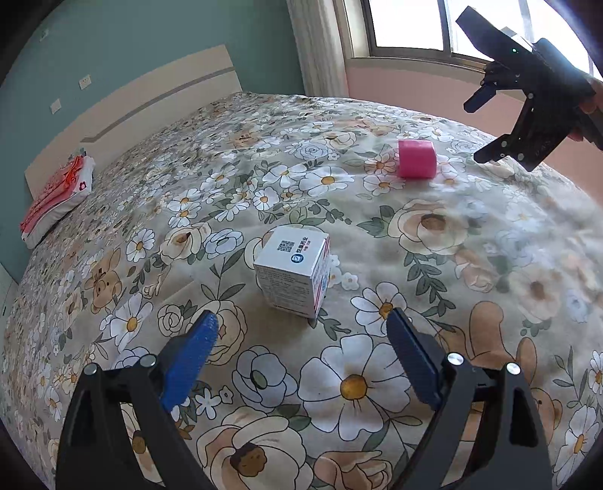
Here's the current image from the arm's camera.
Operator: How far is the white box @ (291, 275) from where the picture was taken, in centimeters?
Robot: 14.7 cm
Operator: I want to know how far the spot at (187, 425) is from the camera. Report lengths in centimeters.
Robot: 12.8 cm
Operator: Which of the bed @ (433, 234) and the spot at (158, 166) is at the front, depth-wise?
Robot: The bed @ (433, 234)
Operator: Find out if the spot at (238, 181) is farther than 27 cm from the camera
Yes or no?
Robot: Yes
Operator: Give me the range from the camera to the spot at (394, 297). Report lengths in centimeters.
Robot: 18.0 cm
